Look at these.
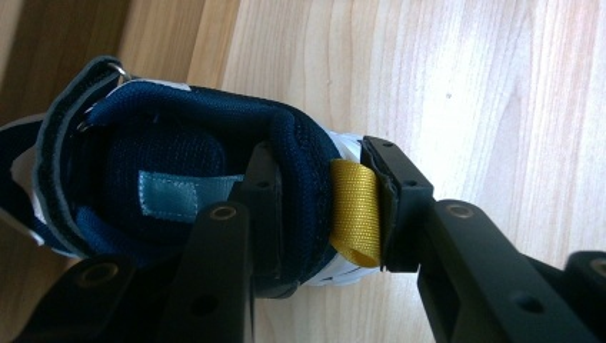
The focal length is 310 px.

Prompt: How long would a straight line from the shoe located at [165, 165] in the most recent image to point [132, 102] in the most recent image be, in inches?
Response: 1.0 in

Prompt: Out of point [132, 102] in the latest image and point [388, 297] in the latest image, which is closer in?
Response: point [132, 102] in the latest image

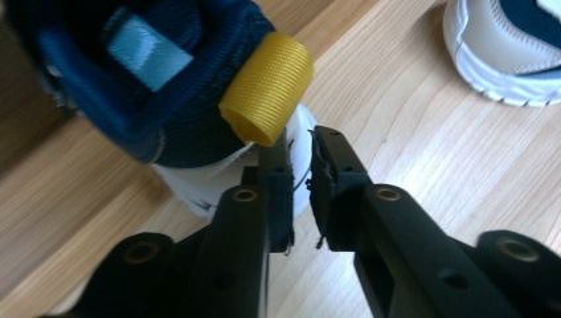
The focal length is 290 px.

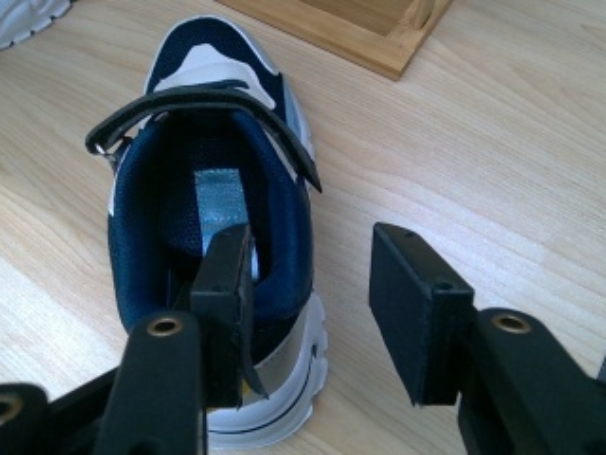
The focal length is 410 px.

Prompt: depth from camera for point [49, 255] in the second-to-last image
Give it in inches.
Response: 6.2 in

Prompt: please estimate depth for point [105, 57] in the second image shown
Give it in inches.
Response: 4.4 in

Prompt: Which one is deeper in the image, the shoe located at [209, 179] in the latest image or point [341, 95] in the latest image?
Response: point [341, 95] in the latest image

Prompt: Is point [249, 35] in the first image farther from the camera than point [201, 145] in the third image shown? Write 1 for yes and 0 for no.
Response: 1

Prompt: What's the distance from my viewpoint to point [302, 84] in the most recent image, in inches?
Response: 10.5 in

